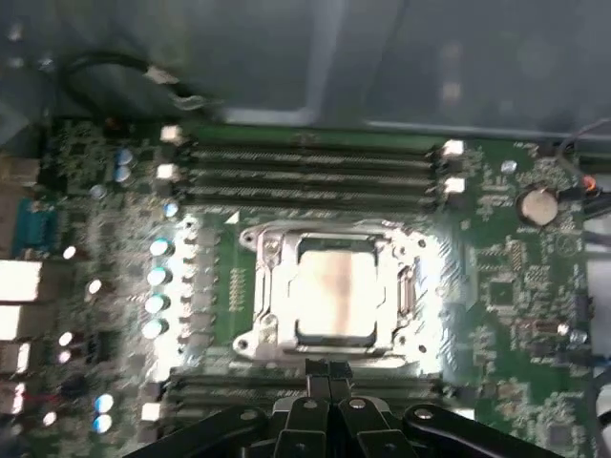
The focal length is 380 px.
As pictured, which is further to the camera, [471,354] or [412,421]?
[471,354]

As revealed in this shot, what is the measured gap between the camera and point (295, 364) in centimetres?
19.6

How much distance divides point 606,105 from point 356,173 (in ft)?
0.413

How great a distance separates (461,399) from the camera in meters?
0.182

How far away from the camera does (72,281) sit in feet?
0.647

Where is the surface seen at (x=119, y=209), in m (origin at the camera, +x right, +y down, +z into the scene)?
(-0.101, -0.013, 0.205)

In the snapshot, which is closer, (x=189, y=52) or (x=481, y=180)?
(x=189, y=52)

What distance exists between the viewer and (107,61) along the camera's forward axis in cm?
15.4

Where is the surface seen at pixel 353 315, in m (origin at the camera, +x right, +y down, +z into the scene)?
(0.025, 0.042, 0.195)

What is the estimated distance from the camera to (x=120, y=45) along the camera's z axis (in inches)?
5.98

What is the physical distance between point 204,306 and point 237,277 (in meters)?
0.022

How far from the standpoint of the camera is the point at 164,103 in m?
0.195

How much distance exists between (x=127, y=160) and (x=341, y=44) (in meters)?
0.127

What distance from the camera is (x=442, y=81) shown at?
0.167 m

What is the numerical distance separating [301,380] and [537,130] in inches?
7.53

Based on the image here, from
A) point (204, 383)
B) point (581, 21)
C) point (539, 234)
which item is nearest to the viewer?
point (581, 21)

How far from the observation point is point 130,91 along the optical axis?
0.182 meters

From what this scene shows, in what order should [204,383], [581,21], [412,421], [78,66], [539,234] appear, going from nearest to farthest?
1. [412,421]
2. [581,21]
3. [78,66]
4. [204,383]
5. [539,234]

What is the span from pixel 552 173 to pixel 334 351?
16.4cm

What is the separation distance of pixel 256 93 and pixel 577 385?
0.232 m

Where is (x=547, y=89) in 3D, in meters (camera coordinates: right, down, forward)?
(0.111, -0.066, 0.170)

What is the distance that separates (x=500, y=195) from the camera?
0.711 feet

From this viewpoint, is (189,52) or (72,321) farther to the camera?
(72,321)
